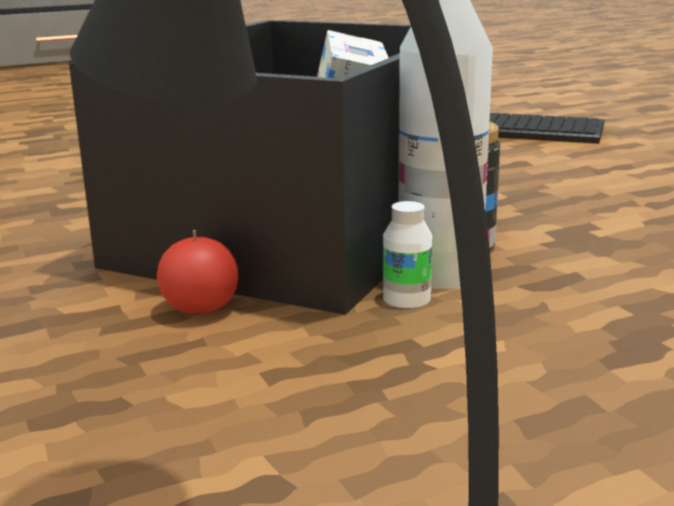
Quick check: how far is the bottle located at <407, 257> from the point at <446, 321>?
About 0.070 m.
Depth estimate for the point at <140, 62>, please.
About 0.458 m.
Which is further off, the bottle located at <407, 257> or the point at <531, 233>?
The point at <531, 233>.
